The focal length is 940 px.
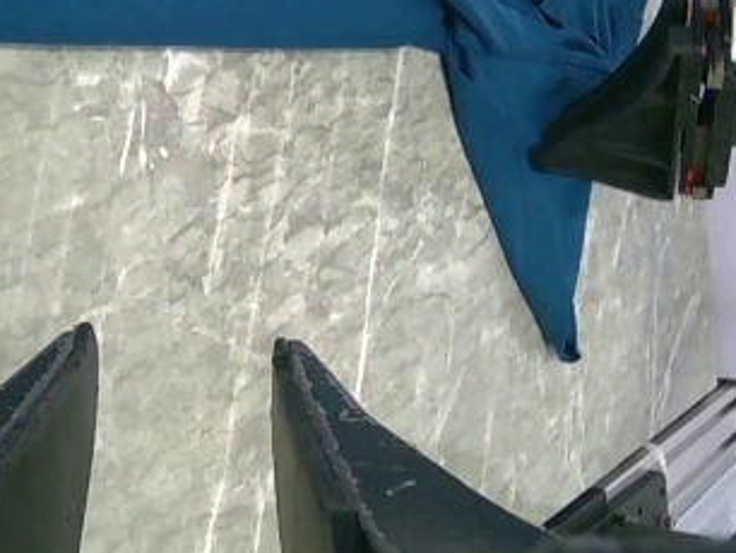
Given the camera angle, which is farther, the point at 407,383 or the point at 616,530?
the point at 616,530

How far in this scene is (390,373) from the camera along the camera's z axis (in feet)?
1.572

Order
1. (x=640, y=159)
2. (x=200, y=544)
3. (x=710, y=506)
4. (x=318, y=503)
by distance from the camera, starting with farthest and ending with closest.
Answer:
(x=710, y=506)
(x=640, y=159)
(x=200, y=544)
(x=318, y=503)

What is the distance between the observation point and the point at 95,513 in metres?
0.335

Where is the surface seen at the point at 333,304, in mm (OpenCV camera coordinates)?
(-17, 13, 442)

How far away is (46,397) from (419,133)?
1.324 ft

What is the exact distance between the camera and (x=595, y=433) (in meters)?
0.666

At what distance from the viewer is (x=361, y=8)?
1.429 ft

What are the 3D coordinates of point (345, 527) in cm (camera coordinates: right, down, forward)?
(-0.2, 2.0, 7.8)

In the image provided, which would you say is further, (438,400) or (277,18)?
(438,400)

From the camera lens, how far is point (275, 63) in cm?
40.7

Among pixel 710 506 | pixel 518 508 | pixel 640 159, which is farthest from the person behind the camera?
pixel 710 506

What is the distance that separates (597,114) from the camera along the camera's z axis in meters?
0.537

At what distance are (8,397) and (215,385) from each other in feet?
0.907

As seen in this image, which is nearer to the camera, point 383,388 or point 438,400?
point 383,388

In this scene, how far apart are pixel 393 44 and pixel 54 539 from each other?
1.276 ft

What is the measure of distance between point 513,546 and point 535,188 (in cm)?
51.6

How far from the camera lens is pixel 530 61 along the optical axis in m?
0.562

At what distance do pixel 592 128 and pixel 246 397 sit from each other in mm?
258

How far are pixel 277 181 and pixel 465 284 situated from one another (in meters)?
0.160

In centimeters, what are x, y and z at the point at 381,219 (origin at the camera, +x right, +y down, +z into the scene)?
(0.5, -2.8, 47.0)

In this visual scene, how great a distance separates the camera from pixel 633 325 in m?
0.715

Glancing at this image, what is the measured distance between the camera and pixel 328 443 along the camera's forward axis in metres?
0.099
